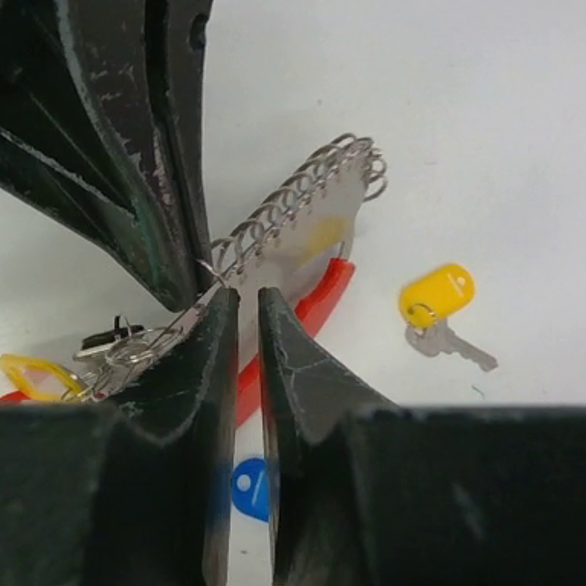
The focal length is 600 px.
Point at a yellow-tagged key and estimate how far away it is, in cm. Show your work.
Location: (428, 301)
Opposite edges: (426, 277), (448, 317)
Span in pixels = sqrt((448 - 426)^2 + (317 - 277)^2) = 46 px
Actual span ≈ 2.2 cm
Distance = focal length * actual span / span in pixels = 600 * 2.2 / 46 = 28.7 cm
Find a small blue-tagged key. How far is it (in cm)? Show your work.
Location: (251, 487)
Opposite edges: (247, 460), (251, 516)
Span in pixels = sqrt((251 - 247)^2 + (516 - 460)^2) = 56 px
Actual span ≈ 2.1 cm
Distance = focal length * actual span / span in pixels = 600 * 2.1 / 56 = 22.5 cm
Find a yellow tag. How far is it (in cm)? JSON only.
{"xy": [28, 373], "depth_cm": 22.3}
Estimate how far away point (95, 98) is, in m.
0.12
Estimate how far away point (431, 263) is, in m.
0.31
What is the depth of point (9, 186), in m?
0.16
